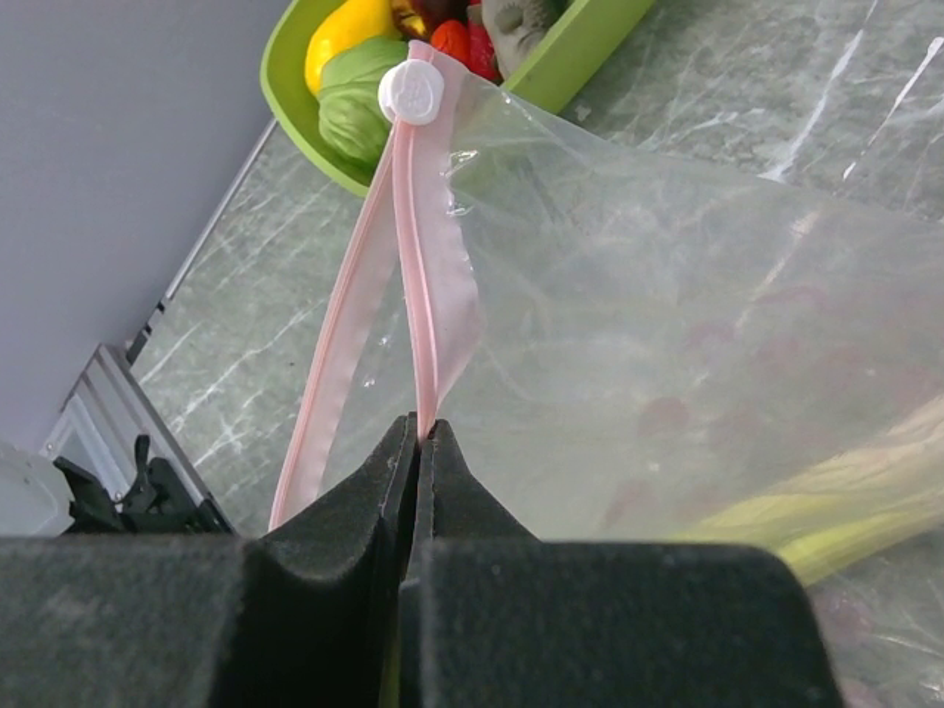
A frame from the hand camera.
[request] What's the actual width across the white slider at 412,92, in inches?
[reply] Approx. 0.6 in.
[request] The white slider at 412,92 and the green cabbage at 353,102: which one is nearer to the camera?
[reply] The white slider.
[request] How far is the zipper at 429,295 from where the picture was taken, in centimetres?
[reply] Approx. 15.3 cm.
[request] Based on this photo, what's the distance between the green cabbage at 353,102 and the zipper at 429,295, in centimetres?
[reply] Approx. 37.2 cm.
